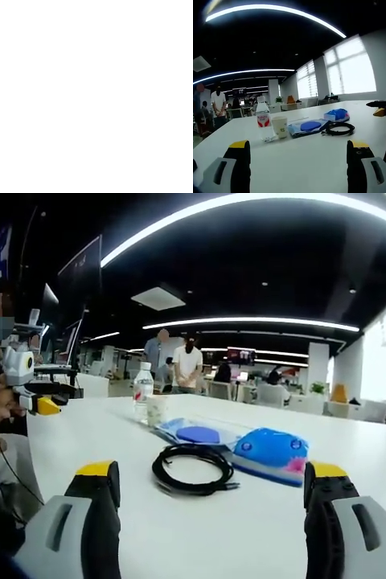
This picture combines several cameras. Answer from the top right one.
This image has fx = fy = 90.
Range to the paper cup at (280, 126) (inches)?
12.6 in
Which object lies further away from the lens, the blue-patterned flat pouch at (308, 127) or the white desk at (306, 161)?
the blue-patterned flat pouch
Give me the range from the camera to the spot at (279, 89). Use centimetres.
657.4 cm
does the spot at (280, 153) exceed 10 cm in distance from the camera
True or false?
true
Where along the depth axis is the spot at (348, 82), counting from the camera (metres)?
2.321 m
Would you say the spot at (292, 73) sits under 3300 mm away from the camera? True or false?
false
